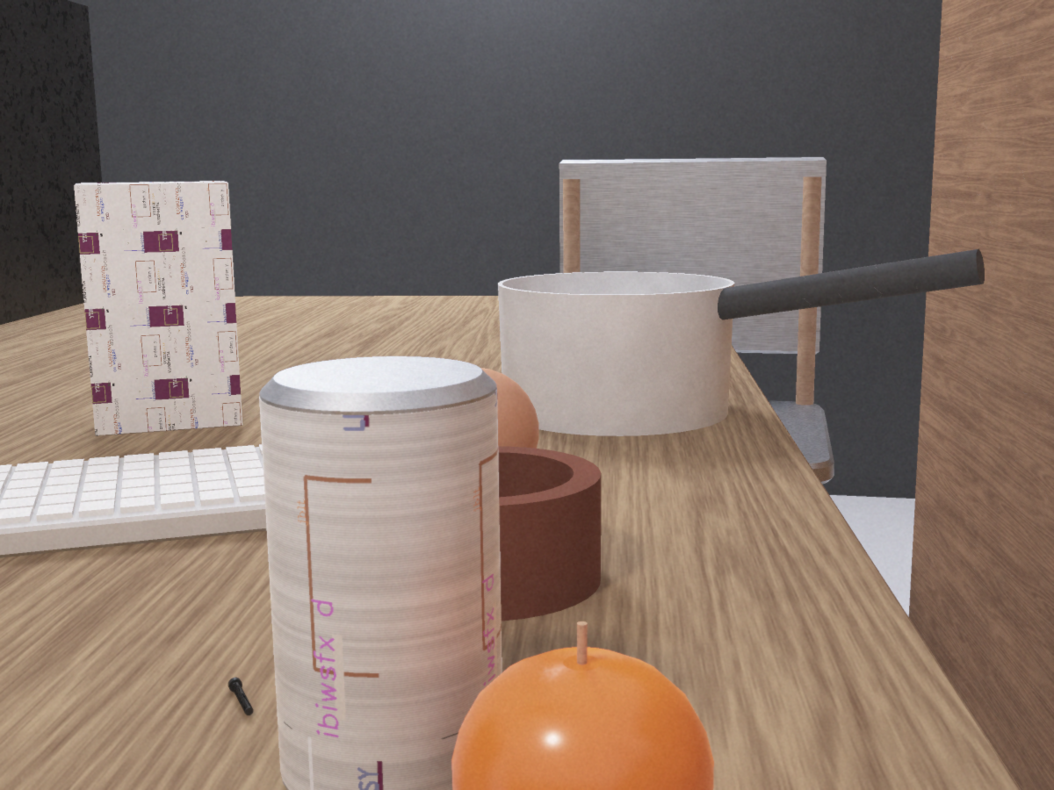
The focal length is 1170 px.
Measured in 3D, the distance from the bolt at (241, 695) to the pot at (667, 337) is 44.5 centimetres.
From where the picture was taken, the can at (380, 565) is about 30.5 centimetres away.
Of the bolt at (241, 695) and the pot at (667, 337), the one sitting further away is the pot.
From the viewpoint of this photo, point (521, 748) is 26.6 centimetres away.
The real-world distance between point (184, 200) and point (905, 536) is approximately 222.4 centimetres.
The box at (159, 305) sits 79.6 centimetres from the camera.
